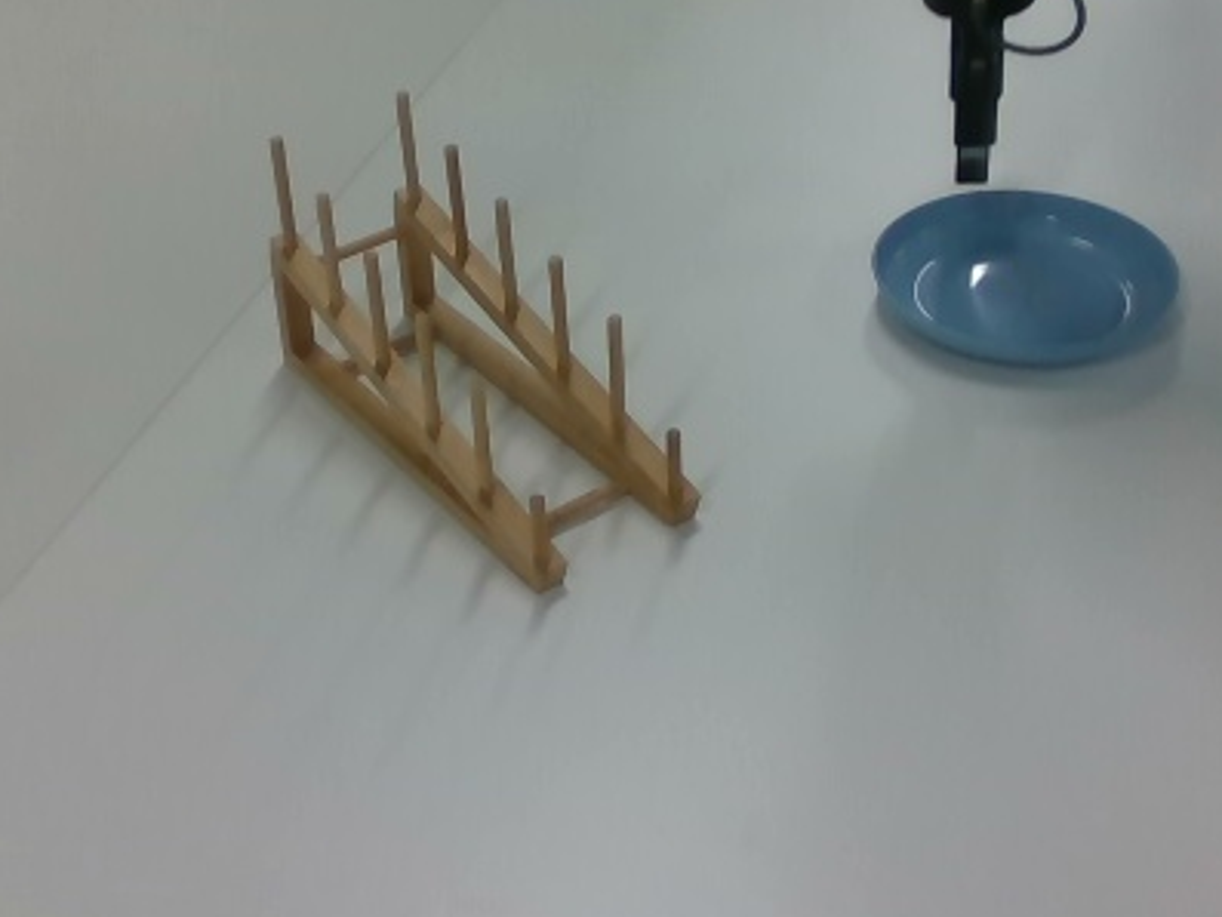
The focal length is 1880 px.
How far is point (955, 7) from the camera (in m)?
1.232
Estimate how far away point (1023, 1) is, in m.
1.230
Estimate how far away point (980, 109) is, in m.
1.236
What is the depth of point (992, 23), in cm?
123.2
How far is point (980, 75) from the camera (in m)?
1.223
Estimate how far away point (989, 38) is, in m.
1.238
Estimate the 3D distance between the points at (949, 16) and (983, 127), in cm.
7.7
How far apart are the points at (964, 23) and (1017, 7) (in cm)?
3.4
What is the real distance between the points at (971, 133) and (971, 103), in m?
0.024
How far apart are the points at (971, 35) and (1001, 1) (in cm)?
2.9
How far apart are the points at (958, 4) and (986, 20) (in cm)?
2.1
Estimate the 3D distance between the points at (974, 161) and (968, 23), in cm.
9.8
